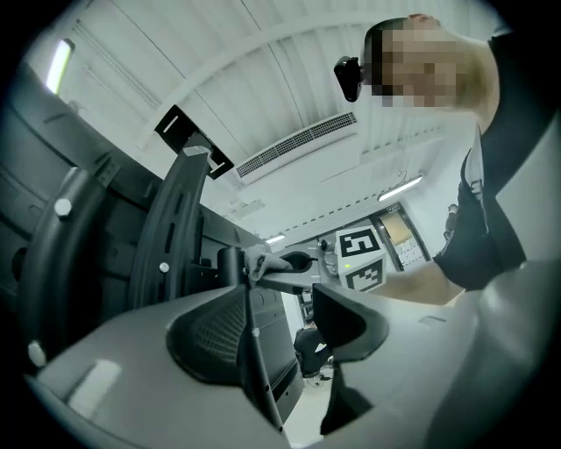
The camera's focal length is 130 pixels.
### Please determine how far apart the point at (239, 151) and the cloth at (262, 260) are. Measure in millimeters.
about 1584mm

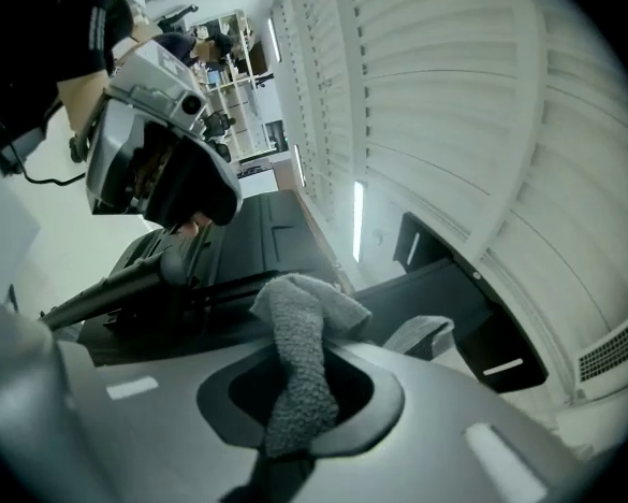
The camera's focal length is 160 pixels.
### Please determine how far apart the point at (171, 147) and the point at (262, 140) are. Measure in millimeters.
about 5033mm

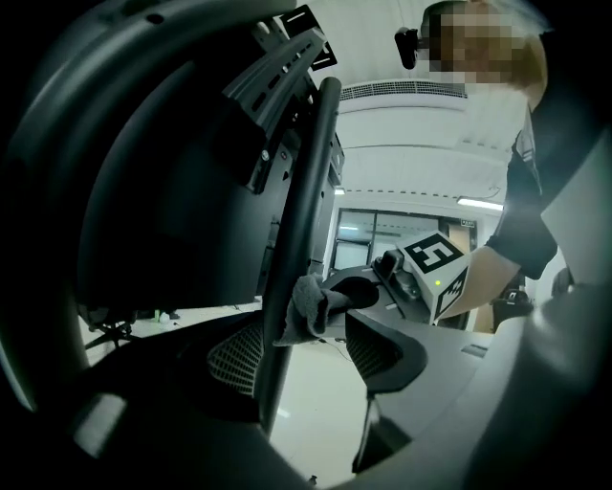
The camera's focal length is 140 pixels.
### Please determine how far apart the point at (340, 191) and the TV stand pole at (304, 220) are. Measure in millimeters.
about 2789mm

